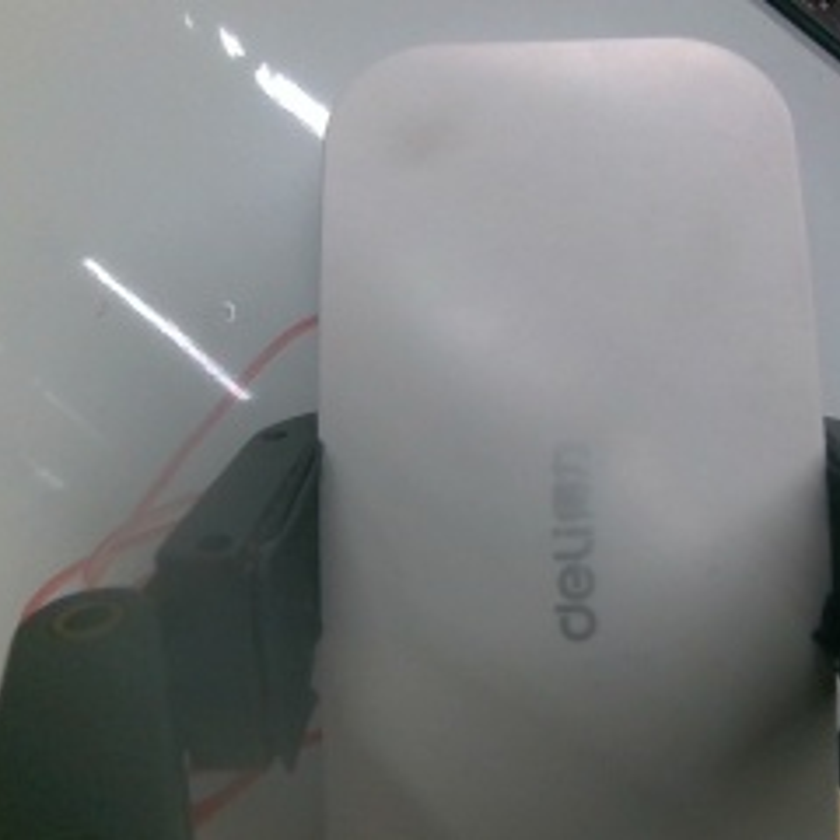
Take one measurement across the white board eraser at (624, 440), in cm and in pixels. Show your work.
Physical size ≈ 5.8 cm
Endpoints: (323, 440), (820, 440)
Size in the image = 820 − 323 = 497 px
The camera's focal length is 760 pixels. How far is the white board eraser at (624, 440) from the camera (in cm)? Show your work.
Distance from the camera = focal length × physical size / size in the image = 760 × 5.8 / 497 = 8.9 cm
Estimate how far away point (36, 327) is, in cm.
12.9
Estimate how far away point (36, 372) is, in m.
0.129
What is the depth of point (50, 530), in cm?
12.7
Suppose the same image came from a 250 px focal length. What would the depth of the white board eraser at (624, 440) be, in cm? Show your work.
Distance from the camera = focal length × physical size / size in the image = 250 × 5.8 / 497 = 2.9 cm
